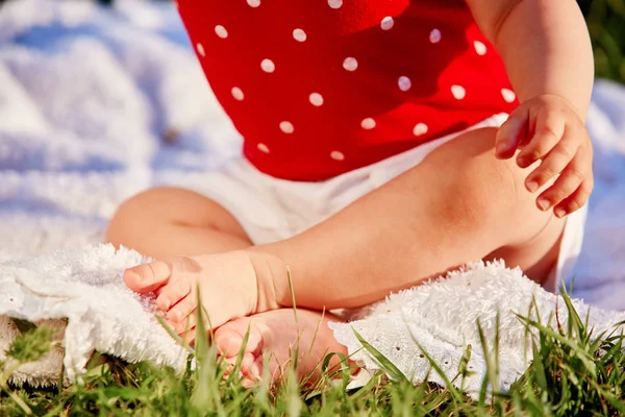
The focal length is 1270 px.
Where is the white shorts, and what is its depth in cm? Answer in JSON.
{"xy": [330, 195], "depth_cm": 84.4}
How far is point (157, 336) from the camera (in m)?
0.678
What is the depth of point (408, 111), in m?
0.808
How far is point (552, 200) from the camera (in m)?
0.682
